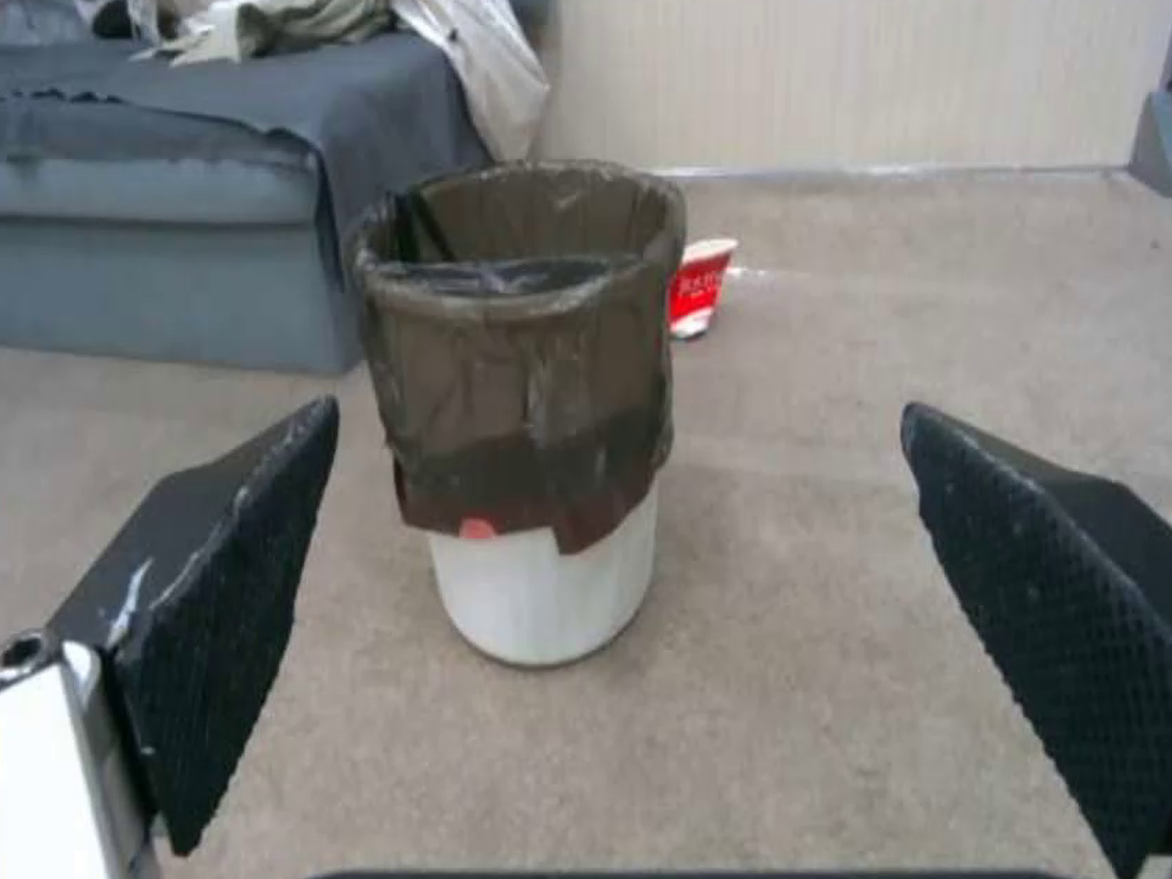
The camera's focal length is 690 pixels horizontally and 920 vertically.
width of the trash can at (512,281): 211 millimetres
